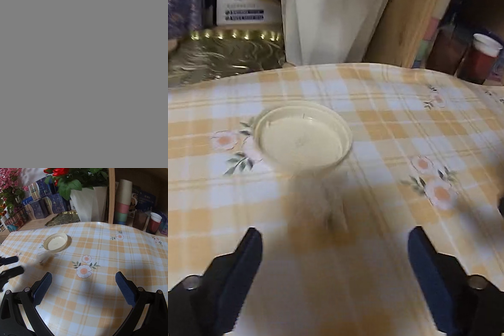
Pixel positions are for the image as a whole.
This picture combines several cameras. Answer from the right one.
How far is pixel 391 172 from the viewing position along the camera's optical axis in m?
0.246

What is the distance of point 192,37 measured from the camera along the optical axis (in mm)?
401

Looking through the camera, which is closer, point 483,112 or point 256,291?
point 256,291

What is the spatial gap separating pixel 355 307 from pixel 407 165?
149mm

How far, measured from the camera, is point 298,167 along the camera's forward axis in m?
0.226

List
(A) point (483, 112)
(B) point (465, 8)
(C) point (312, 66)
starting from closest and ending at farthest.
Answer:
(C) point (312, 66) < (A) point (483, 112) < (B) point (465, 8)

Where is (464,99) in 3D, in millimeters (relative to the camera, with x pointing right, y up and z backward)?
(210, 110, -380)

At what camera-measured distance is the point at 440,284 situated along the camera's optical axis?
76 millimetres

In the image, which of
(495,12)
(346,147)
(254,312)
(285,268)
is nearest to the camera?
(254,312)

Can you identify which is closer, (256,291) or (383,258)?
(256,291)

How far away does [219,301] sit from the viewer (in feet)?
0.217

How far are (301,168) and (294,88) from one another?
0.119m

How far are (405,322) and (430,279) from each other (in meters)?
0.100

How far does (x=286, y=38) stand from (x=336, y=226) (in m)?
0.300

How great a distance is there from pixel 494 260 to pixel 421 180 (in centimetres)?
10.8

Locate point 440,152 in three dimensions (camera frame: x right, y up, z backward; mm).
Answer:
(119, 17, -283)

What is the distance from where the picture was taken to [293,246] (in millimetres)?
179

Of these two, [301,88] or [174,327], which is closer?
[174,327]

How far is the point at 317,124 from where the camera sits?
0.268 m

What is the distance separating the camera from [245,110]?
257 millimetres

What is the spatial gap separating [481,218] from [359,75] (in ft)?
0.773

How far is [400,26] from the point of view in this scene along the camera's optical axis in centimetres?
34.0

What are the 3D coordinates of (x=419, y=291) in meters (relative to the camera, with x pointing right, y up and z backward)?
(0.062, -0.092, -0.174)
